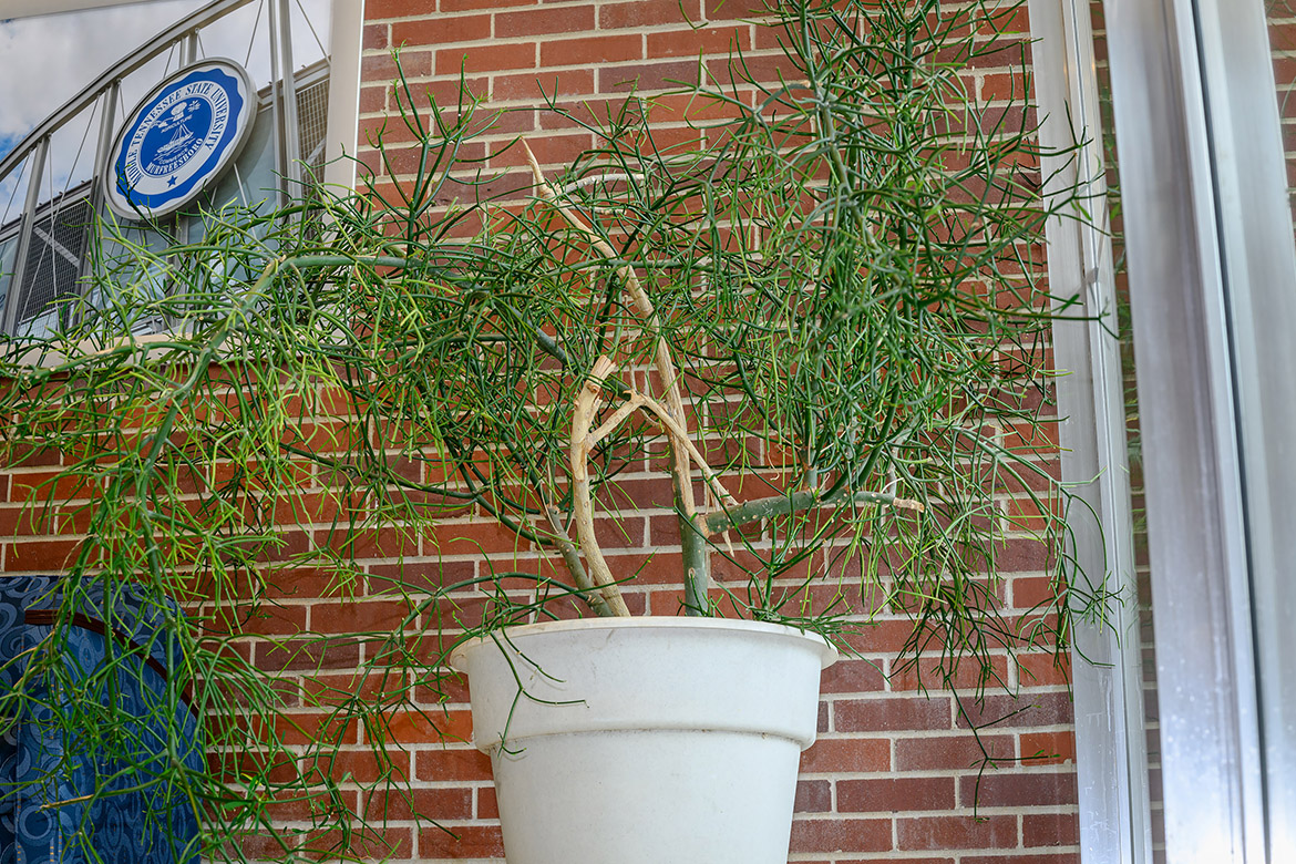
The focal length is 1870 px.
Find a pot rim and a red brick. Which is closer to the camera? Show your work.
Pot rim: pixel (654, 624), depth ≈ 239.3 cm
Red brick: pixel (892, 713), depth ≈ 323.2 cm
Depths: 239.3 < 323.2
Closer to the camera: pot rim
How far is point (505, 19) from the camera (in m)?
3.589
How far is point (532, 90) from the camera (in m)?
3.537
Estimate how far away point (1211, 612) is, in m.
2.408
